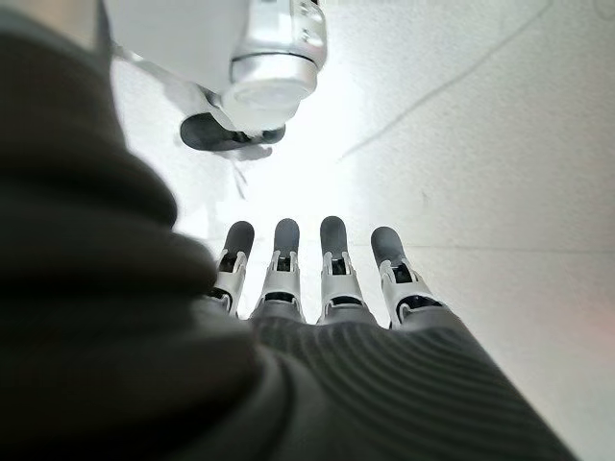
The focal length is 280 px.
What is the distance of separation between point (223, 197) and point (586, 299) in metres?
0.839

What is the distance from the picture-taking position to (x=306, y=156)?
515mm

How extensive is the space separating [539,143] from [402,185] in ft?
0.921

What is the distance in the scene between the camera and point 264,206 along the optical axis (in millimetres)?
518

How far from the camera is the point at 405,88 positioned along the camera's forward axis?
1.681 ft

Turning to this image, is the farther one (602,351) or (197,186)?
(602,351)

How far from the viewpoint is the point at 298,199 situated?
52.8cm

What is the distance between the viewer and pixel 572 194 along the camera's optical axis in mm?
574

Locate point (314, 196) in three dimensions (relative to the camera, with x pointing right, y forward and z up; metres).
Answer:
(0.058, 0.533, 0.070)

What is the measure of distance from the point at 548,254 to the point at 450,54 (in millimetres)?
466

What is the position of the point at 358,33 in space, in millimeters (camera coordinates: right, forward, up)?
(126, 480, 339)

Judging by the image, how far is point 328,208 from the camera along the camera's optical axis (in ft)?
1.779

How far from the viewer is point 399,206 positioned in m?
0.560

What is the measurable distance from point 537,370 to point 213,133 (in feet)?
2.966

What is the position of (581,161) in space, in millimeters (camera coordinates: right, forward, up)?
(594, 556, 143)

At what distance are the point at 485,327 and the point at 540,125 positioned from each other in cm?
43.3

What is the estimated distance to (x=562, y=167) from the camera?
1.839ft

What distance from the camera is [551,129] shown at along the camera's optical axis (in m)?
0.542

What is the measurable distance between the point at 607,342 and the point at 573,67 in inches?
25.52
